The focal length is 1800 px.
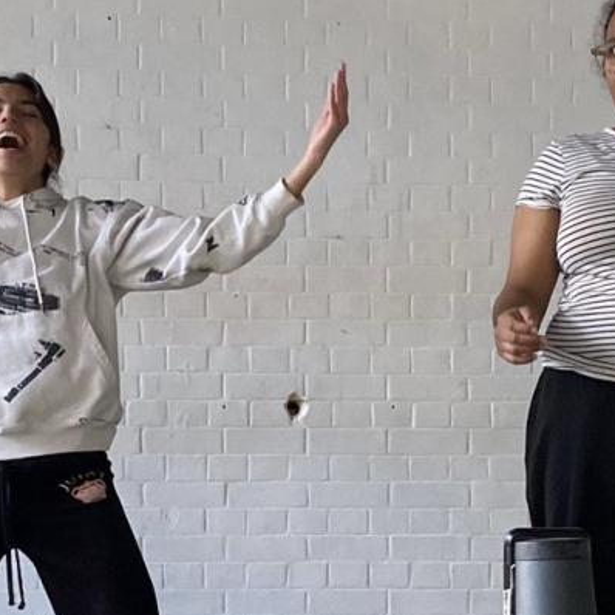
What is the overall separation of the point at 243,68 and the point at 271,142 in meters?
0.25

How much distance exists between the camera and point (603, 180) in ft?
10.4

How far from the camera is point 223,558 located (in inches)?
217

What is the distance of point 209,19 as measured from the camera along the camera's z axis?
18.7 ft

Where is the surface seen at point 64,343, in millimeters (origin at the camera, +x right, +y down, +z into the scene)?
(-452, 67, 3345)

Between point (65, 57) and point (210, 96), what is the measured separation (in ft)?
1.52

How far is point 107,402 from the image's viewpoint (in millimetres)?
3366

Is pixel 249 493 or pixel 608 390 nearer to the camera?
pixel 608 390

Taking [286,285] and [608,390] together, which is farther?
[286,285]

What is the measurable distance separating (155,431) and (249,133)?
973mm

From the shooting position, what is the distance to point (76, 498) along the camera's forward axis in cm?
330

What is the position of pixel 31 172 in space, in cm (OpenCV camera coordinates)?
(-54, -26, 354)

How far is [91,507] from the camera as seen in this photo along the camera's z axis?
3307 millimetres

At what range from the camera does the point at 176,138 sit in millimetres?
5642

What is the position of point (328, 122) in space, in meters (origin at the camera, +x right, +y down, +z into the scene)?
(0.04, -0.33, 3.22)

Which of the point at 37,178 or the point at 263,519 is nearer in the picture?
the point at 37,178

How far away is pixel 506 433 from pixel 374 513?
0.48m

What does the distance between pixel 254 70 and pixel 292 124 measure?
0.21 m

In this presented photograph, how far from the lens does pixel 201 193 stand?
563 cm

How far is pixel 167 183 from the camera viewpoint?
18.5ft

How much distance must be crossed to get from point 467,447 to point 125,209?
2340mm
